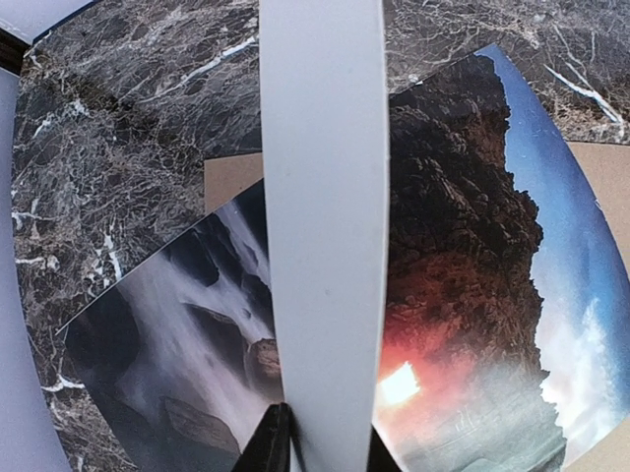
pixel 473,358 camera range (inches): 6.9
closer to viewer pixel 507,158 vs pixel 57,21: pixel 507,158
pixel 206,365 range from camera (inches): 7.8
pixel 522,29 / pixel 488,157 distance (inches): 4.4
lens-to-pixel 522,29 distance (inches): 7.0
